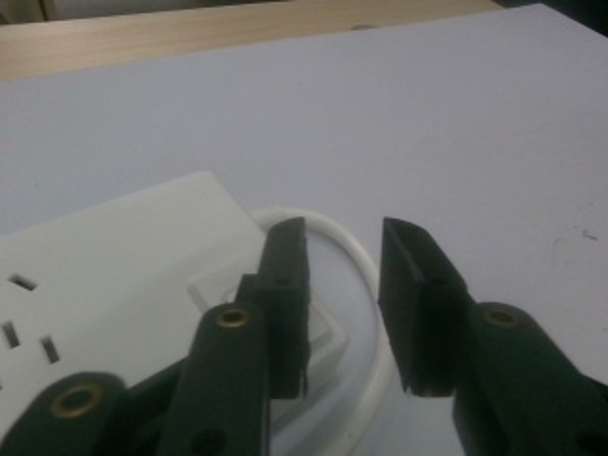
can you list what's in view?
power strip, white cable, pale tabletop, dark gripper fingers
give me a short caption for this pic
gripper reaching over a power strip
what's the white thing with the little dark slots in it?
a power strip
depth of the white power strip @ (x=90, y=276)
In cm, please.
12.0 cm
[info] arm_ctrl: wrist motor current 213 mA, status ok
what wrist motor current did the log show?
the log showed a wrist motor current of 213 mA.
